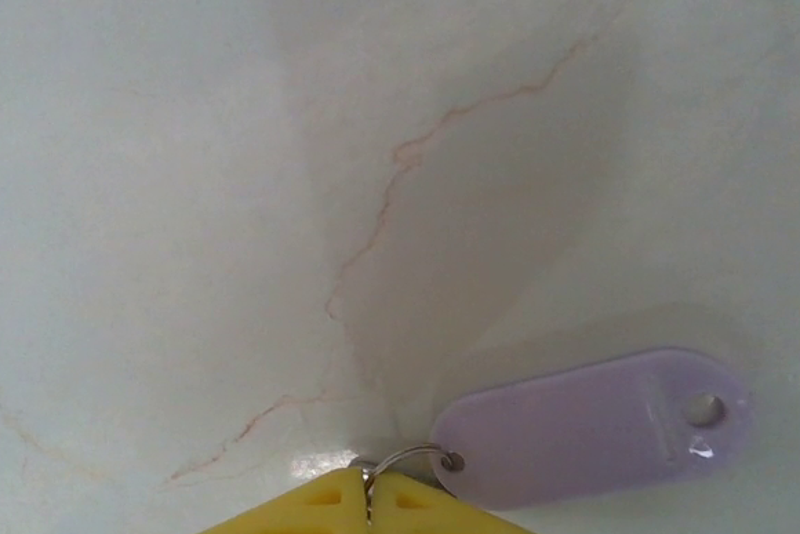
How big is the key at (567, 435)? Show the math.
Actual span ≈ 5.0 cm
Endpoints: (432, 462), (748, 399)
Span in pixels = √((748 − 432)² + (462 − 399)²) = 322 px
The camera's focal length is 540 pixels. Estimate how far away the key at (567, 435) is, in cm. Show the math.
Distance = focal length × actual span ÷ span in pixels = 540 × 5.0 ÷ 322 = 8.4 cm
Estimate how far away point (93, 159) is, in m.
0.096
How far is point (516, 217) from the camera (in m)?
0.080
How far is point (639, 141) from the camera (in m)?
0.073
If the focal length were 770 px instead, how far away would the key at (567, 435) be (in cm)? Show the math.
Distance = focal length × actual span ÷ span in pixels = 770 × 5.0 ÷ 322 = 12.0 cm
